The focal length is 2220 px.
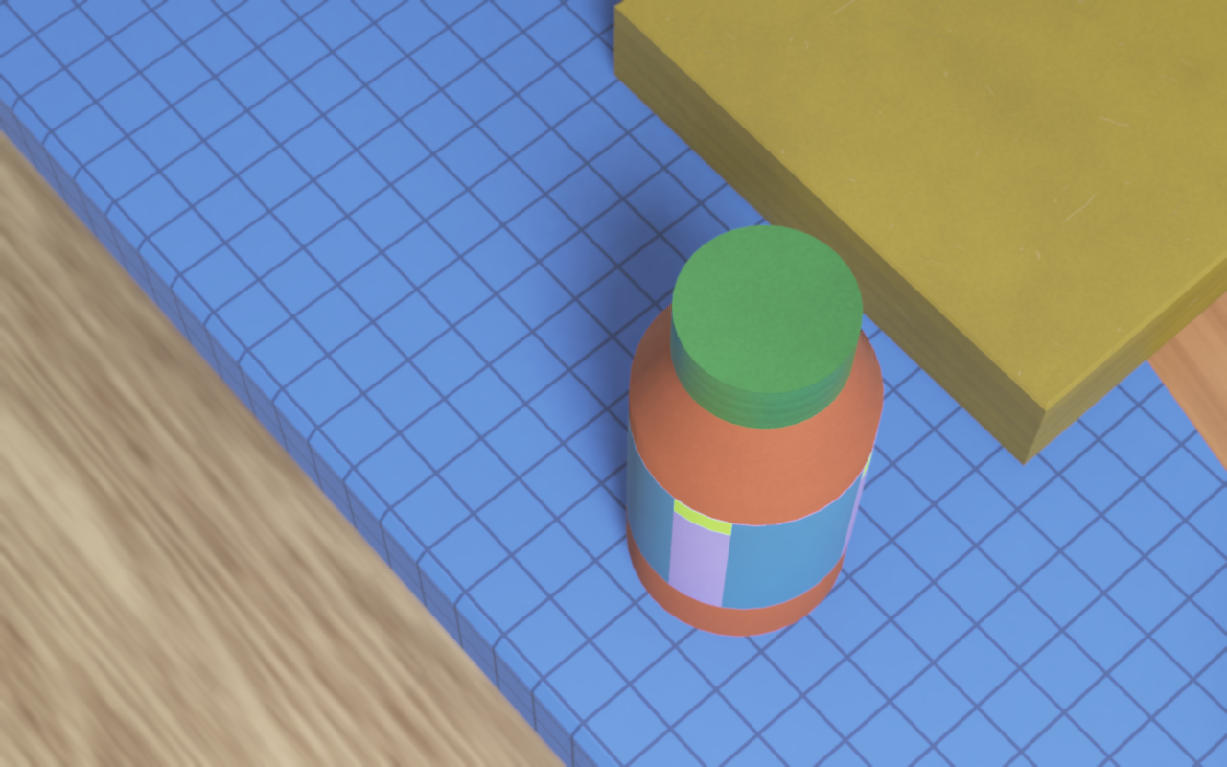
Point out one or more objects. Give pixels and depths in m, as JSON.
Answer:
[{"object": "bottle", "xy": [751, 432], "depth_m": 0.356}]

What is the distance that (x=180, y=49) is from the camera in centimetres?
48.1

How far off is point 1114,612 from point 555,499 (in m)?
0.109

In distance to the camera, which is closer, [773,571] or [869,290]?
[773,571]

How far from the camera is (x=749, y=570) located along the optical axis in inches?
15.42

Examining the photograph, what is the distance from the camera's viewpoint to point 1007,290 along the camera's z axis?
42.5 centimetres

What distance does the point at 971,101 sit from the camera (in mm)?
444

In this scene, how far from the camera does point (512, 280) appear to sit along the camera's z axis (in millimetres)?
456

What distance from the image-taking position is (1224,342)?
45.0 centimetres

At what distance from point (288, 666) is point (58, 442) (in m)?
0.201

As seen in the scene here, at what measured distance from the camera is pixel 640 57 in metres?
0.460

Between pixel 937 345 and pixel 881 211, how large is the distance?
0.028m

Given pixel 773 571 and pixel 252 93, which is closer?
pixel 773 571

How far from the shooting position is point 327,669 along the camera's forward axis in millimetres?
1258

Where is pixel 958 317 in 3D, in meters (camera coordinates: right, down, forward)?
(0.065, -0.012, 0.422)

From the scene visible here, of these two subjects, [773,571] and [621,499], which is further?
[621,499]

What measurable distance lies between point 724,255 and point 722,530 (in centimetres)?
5.1

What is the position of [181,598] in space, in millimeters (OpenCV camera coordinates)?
(-248, 123, 1276)
